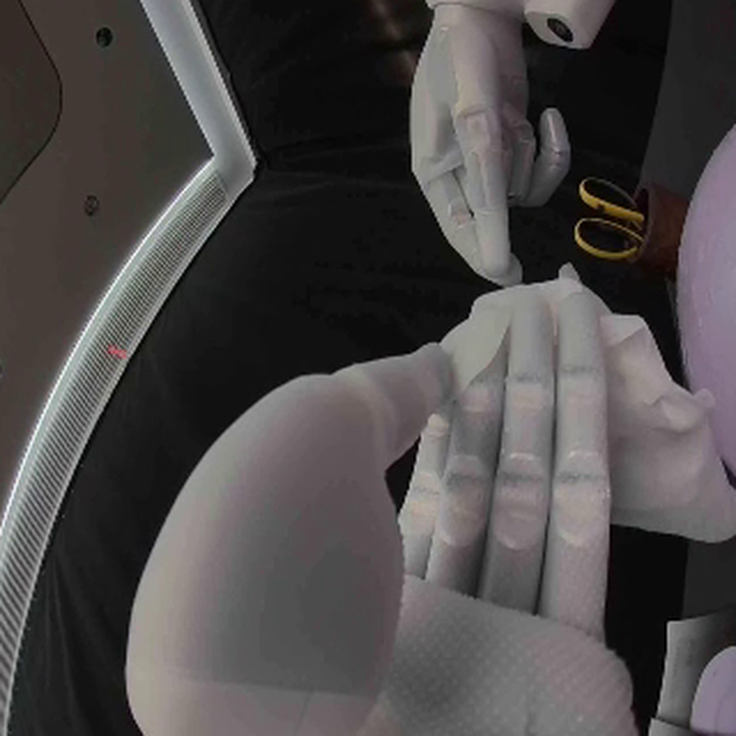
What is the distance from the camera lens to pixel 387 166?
125.9 cm

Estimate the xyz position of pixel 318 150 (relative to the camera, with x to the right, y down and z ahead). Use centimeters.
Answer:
(-23.8, -88.0, 144.3)

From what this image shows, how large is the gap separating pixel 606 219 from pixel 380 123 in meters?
1.150

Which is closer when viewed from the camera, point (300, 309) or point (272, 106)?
point (300, 309)

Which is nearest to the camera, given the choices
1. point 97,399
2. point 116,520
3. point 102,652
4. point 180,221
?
point 102,652

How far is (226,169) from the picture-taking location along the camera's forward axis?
1.482 m

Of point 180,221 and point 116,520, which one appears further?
point 180,221

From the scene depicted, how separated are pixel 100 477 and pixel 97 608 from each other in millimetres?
398

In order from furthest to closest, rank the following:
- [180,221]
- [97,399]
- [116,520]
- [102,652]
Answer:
1. [180,221]
2. [97,399]
3. [116,520]
4. [102,652]

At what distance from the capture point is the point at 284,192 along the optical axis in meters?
1.430

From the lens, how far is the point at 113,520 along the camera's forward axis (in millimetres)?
745

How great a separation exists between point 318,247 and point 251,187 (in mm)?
834

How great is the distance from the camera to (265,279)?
1.098 m

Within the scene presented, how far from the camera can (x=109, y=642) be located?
546mm

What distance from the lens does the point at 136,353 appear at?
45.13 inches

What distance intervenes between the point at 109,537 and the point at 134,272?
89.8 cm

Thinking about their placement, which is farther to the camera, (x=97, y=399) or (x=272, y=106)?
(x=272, y=106)

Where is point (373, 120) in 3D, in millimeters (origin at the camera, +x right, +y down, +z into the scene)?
(28, -850, 1206)

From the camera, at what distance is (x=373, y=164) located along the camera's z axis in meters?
1.301

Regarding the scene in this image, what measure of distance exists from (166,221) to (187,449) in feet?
3.127

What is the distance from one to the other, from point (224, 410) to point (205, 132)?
3.970 ft

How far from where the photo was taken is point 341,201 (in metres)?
1.218

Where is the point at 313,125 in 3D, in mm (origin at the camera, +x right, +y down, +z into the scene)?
(-247, -938, 1343)
